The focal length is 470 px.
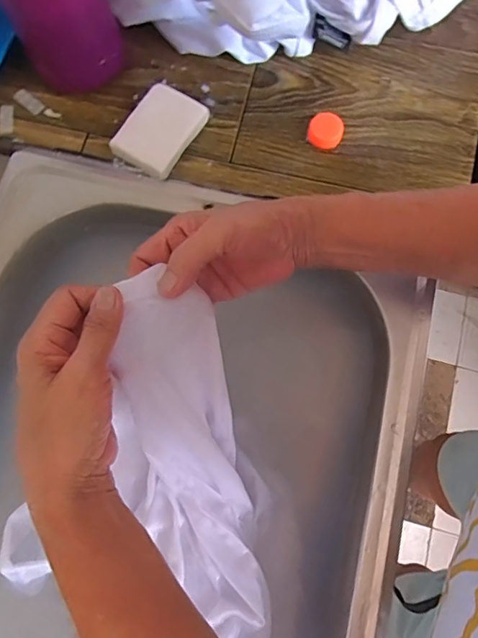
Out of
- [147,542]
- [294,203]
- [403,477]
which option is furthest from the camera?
[403,477]

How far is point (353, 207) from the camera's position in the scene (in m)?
0.326

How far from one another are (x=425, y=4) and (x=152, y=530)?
1.673 ft

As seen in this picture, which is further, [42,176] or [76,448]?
[42,176]

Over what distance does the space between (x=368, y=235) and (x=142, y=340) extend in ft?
0.566

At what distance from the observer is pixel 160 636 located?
239 mm

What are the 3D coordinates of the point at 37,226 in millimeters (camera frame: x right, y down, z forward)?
(-182, -83, 422)

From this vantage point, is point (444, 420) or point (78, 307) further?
point (444, 420)

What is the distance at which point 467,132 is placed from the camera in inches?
17.41

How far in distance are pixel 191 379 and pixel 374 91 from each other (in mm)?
328

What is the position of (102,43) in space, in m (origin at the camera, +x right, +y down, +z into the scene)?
(-0.128, -0.259, 0.442)

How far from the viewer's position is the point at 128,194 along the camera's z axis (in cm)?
43.0

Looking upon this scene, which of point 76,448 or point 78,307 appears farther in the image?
point 78,307

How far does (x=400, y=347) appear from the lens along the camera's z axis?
392mm

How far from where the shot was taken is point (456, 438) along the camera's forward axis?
67.5 centimetres

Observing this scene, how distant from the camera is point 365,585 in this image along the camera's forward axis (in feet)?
1.144

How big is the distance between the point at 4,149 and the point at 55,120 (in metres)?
0.056

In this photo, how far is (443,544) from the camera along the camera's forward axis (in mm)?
1100

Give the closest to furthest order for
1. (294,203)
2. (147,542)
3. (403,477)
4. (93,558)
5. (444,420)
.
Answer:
1. (93,558)
2. (147,542)
3. (294,203)
4. (403,477)
5. (444,420)

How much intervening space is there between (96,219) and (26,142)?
0.100m

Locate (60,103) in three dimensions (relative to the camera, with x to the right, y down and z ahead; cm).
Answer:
(-17.4, -20.9, 45.5)

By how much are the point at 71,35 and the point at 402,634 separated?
27.44 inches

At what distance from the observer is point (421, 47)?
0.467 m
